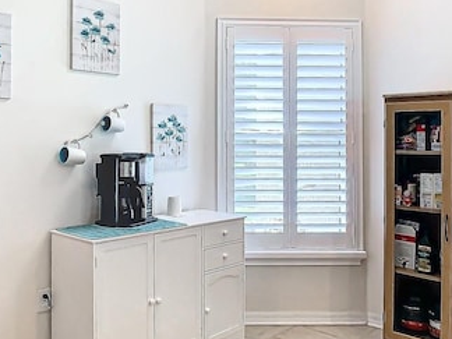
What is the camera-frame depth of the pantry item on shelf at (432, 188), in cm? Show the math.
Edges: (430, 172), (430, 208)
Actual span parallel to the image plane ≈ 21.9 cm
Span in pixels = 208 - 172 = 36 px
Focal length ≈ 480 px
Distance from the camera = focal length * actual span / span in pixels = 480 * 21.9 / 36 = 292.0 cm
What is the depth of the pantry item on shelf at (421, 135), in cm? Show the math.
Edges: (420, 123), (420, 151)
Actual span parallel to the image plane ≈ 17.2 cm
Span in pixels = 151 - 123 = 28 px
Distance from the camera = focal length * actual span / span in pixels = 480 * 17.2 / 28 = 294.9 cm
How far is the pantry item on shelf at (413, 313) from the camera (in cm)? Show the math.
Edges: (413, 296), (413, 334)
Actual span parallel to the image plane ≈ 24.1 cm
Span in pixels = 334 - 296 = 38 px
Distance from the camera = focal length * actual span / span in pixels = 480 * 24.1 / 38 = 304.4 cm
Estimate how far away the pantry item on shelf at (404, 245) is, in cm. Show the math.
Edges: (407, 220), (403, 268)
Actual span parallel to the image plane ≈ 30.6 cm
Span in pixels = sqrt((407 - 403)^2 + (268 - 220)^2) = 48 px
Distance from the camera = focal length * actual span / span in pixels = 480 * 30.6 / 48 = 306.0 cm
